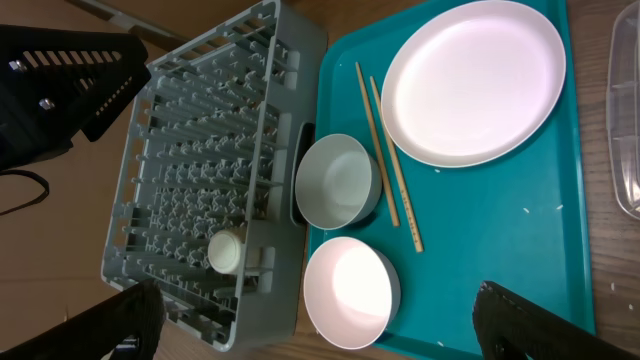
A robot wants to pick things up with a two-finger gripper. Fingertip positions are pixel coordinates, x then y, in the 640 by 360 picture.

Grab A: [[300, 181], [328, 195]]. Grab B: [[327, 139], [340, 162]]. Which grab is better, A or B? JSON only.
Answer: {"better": "B", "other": "blocked"}

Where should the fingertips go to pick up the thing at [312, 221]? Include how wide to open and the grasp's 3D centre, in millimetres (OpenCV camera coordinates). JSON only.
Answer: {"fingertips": [[340, 163], [354, 128]], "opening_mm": 50, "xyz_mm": [41, -43, 433]}

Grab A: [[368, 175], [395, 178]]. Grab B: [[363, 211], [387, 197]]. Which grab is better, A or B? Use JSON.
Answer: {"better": "A", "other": "slips"}

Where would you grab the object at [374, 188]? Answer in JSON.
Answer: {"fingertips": [[361, 196], [391, 211]]}

